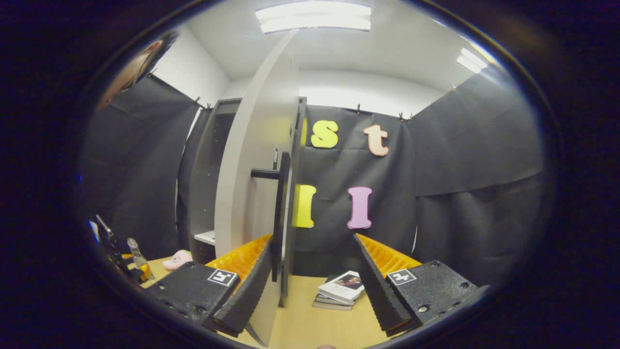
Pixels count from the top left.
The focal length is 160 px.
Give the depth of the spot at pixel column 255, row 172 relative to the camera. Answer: approx. 13.9 cm
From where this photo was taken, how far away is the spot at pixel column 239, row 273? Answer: approx. 7.4 cm
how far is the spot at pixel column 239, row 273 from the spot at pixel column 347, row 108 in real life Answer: approx. 120.5 cm
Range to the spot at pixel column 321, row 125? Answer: approx. 98.8 cm
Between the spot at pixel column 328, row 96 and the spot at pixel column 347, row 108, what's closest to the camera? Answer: the spot at pixel column 347, row 108
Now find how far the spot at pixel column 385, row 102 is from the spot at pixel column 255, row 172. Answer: approx. 165.0 cm
